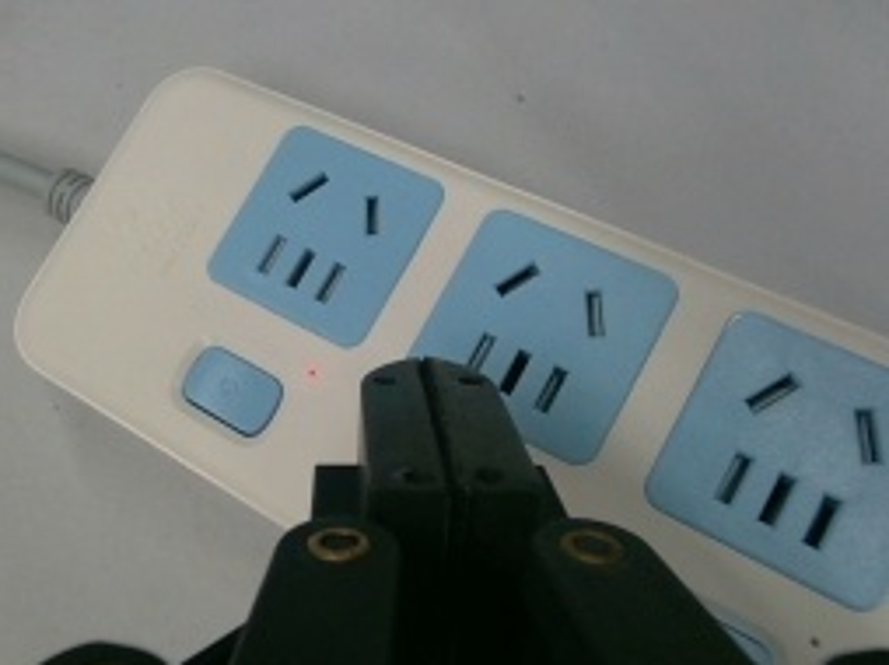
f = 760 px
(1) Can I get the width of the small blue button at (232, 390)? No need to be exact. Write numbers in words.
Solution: One centimetre.
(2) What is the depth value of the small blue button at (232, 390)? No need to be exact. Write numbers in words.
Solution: Thirteen centimetres.
